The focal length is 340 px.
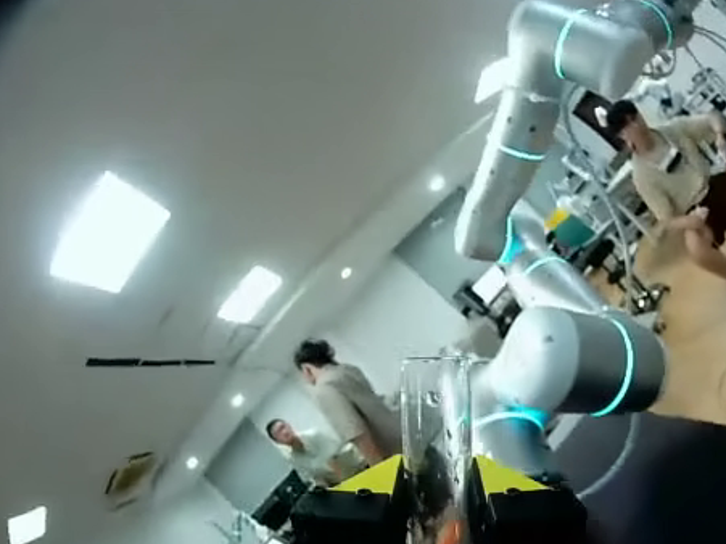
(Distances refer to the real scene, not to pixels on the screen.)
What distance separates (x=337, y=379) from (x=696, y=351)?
1913mm

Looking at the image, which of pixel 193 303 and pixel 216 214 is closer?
pixel 216 214

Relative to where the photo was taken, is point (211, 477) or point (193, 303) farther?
point (211, 477)

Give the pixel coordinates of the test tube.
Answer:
(433, 427)

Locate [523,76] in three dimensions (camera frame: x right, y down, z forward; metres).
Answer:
(0.205, -0.291, 0.391)

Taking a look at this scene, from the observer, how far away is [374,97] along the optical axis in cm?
247.7

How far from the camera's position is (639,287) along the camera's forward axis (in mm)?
1974

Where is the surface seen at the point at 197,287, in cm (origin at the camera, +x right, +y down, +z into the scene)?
(-129.4, 6.6, 243.8)

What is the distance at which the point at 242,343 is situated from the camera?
3.732 metres

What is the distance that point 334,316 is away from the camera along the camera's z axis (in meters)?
5.334

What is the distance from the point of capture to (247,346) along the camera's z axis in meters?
3.843

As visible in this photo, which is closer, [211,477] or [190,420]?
[190,420]

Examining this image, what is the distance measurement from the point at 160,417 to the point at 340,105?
336.6 cm

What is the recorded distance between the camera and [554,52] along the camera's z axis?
335 mm

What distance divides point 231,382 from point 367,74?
360.4 centimetres

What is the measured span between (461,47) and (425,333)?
157.44 inches

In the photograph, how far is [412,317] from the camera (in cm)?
522.3

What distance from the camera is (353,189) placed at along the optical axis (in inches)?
132.68
